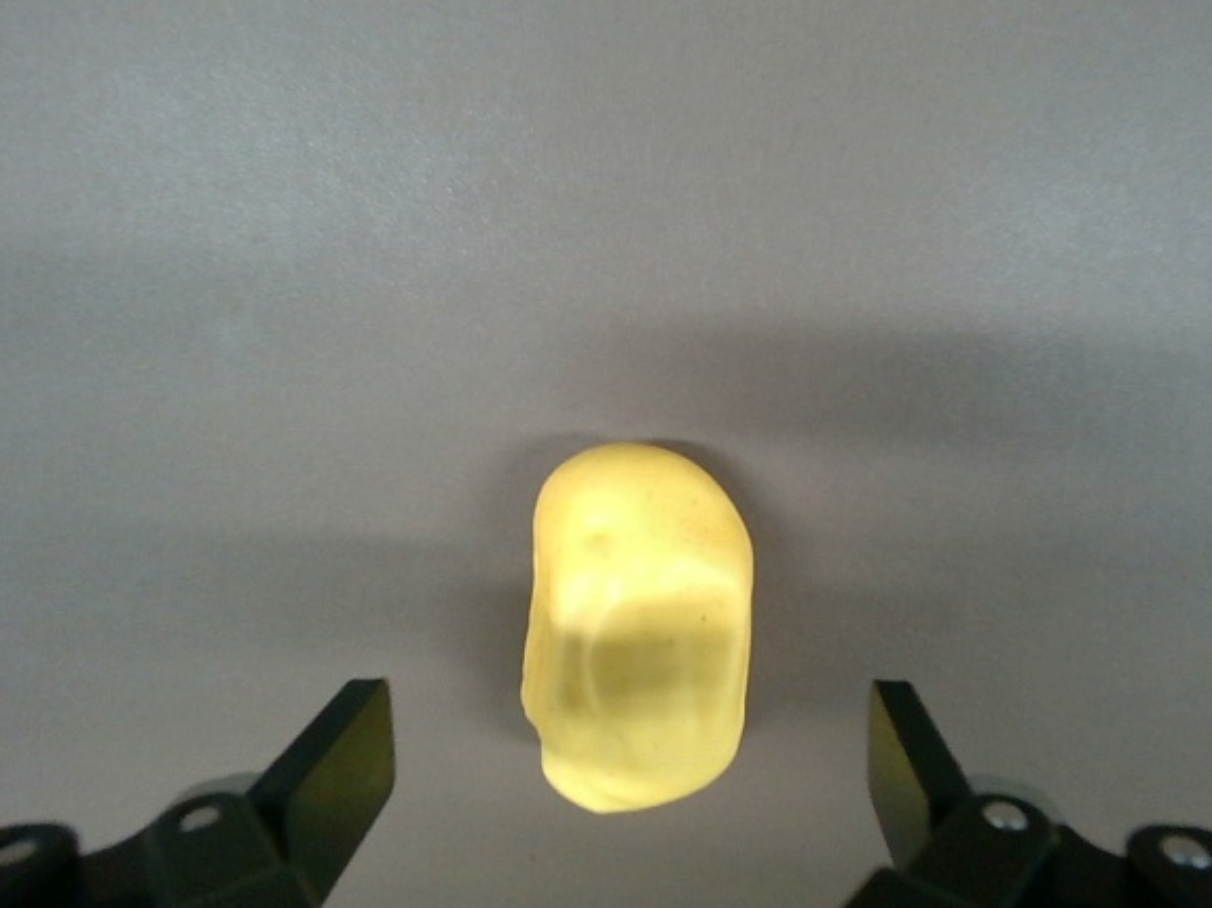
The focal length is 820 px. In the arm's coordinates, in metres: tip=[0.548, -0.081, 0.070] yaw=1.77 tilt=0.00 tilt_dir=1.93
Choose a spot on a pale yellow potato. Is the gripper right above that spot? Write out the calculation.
Pale yellow potato: pixel (641, 595)
Going straight down, the gripper lands at: (636, 703)
Offset right in the picture ≈ 0.002 m
Offset up in the picture ≈ 0.024 m
Picture right, in the arm's axes = (cos(yaw), sin(yaw)) = (cos(1.77), sin(1.77)) = (-0.198, 0.980)
Picture up, in the arm's axes = (-sin(yaw), cos(yaw)) = (-0.980, -0.198)
Move = offset right × picture right + offset up × picture up = 0.002 × (-0.198, 0.980) + 0.024 × (-0.980, -0.198) = (-0.024, -0.003) m
Target = tip + move = (0.548, -0.081) + (-0.024, -0.003) = (0.524, -0.084) m
Length of the move = √((-0.024)² + (-0.003)²) = 0.024 m
Lined up (within 0.02 m)? 0.024 ≥ 0.02, so no
